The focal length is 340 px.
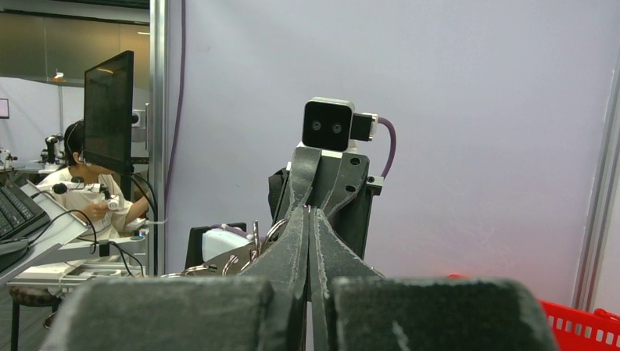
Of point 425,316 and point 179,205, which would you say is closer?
point 425,316

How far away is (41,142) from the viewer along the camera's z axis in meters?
3.63

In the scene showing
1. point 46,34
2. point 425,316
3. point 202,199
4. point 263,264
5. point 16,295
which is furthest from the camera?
point 46,34

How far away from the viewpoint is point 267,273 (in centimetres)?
8.1

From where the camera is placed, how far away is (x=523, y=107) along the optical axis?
75.7 cm

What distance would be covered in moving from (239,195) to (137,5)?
4153 mm

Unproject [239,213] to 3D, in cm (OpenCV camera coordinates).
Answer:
(-15.8, 8.7, 76.2)

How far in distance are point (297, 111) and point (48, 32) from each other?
176.85 inches

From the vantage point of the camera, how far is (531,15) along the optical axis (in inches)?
28.56

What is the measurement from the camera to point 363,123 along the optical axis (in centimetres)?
29.3

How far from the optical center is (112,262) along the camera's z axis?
1.26 meters

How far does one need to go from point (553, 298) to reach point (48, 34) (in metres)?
5.01

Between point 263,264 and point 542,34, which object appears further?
point 542,34

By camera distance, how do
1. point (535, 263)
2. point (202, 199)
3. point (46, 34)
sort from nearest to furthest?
point (202, 199)
point (535, 263)
point (46, 34)

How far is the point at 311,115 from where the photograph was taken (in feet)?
0.94

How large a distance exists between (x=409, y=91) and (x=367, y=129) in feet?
1.66

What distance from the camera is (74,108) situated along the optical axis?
3711 mm

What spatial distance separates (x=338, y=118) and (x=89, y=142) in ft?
2.17

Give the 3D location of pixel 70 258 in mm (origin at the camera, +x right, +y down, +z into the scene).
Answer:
(-470, 163, 661)

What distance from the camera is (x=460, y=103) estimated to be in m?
0.75

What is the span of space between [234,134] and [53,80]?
417.1cm

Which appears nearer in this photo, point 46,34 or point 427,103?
point 427,103

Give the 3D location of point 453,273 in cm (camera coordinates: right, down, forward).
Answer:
(35.4, 24.0, 81.9)
